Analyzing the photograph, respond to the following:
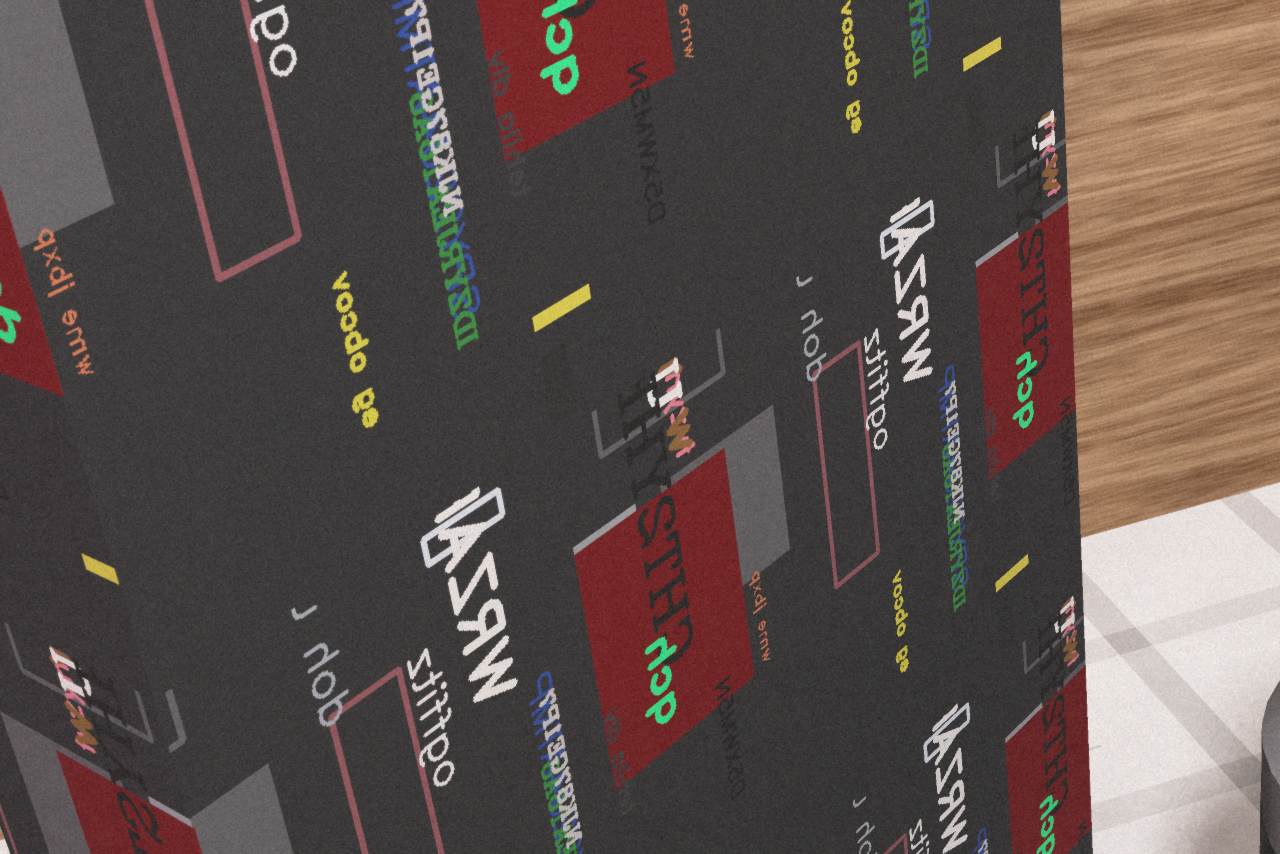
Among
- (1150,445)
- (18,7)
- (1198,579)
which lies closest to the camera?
(18,7)

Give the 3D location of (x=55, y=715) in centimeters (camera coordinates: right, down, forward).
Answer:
(-7.0, 3.5, 25.3)

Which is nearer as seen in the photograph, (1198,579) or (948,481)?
(948,481)

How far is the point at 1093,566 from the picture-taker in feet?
1.744

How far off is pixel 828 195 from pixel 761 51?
0.028 meters

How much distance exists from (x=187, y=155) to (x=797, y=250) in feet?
0.358

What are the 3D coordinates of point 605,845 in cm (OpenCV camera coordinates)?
(-0.5, 6.0, 30.1)

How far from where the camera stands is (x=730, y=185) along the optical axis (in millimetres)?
287

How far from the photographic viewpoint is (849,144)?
0.306 meters

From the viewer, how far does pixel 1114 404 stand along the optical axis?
71.2 centimetres

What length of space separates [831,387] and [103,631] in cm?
12.5

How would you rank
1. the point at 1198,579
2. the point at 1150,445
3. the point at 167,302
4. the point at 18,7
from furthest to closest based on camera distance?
1. the point at 1150,445
2. the point at 1198,579
3. the point at 167,302
4. the point at 18,7

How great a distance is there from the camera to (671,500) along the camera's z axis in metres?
0.294

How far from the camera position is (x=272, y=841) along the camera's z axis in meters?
0.251

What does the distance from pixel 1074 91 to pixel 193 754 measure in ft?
1.566

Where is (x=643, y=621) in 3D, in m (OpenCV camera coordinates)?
(0.000, 0.027, 0.296)

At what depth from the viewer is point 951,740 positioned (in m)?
0.371

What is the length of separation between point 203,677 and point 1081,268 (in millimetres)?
494

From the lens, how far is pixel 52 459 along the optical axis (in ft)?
0.728

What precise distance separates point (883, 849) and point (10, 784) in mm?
154

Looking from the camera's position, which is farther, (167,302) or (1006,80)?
(1006,80)

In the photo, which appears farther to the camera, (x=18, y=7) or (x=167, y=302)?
(x=167, y=302)

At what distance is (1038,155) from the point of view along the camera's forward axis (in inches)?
13.65
